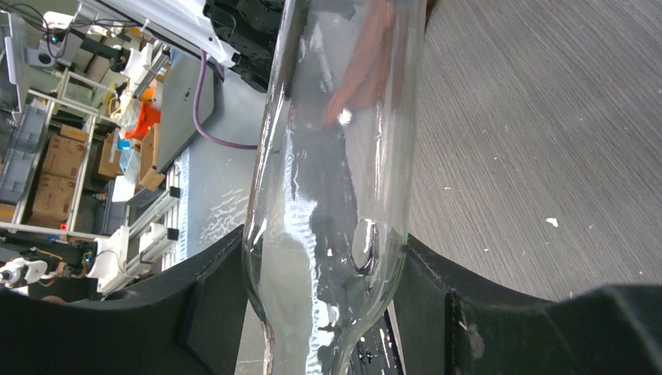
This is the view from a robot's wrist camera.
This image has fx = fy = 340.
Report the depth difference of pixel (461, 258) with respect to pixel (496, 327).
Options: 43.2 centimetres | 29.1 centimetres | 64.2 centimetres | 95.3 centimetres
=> 29.1 centimetres
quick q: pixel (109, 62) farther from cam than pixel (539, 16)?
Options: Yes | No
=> Yes
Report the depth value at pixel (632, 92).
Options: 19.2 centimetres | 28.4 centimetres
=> 28.4 centimetres
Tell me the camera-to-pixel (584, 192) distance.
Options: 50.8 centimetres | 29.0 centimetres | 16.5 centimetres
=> 29.0 centimetres
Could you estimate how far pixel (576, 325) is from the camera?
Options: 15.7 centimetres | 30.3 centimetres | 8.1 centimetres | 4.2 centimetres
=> 4.2 centimetres
